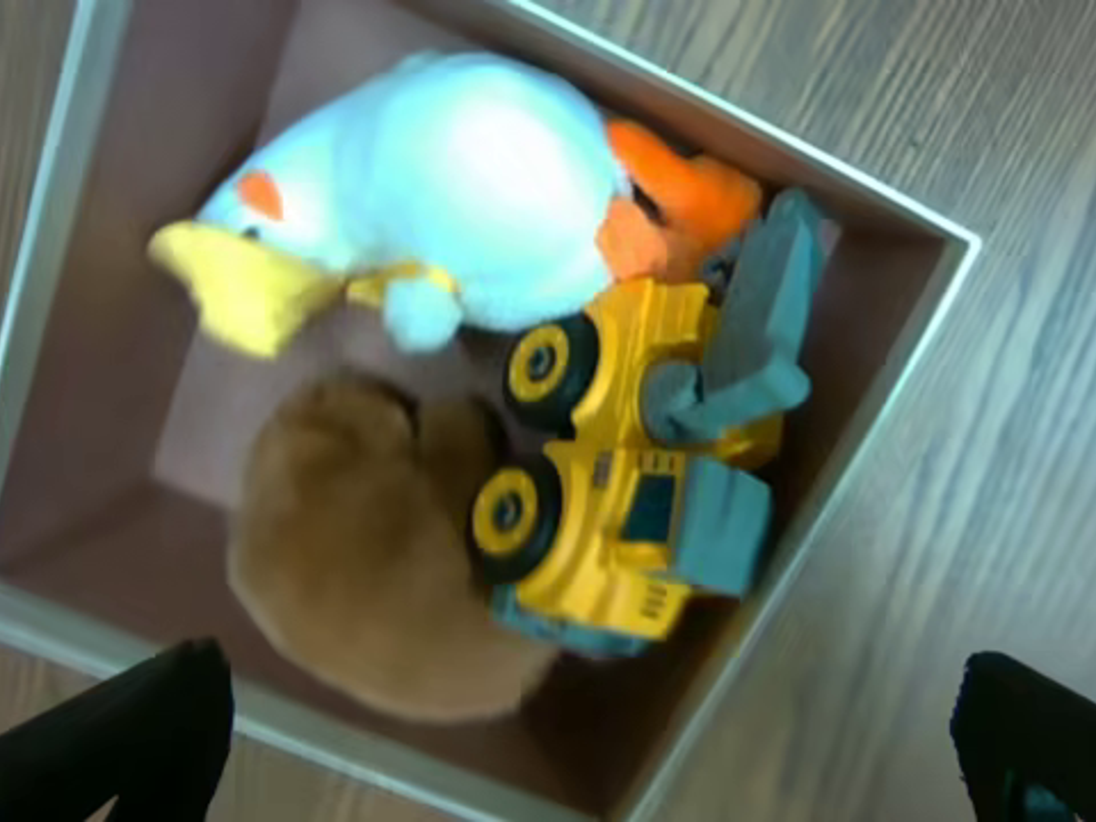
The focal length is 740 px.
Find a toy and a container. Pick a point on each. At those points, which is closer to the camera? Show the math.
Toy: pixel (617, 521), depth ≈ 18.7 cm
Container: pixel (124, 412), depth ≈ 22.8 cm
Depths: 18.7 < 22.8
Answer: toy
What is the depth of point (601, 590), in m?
0.194
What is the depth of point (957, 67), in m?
0.230
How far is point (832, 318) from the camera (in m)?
0.200
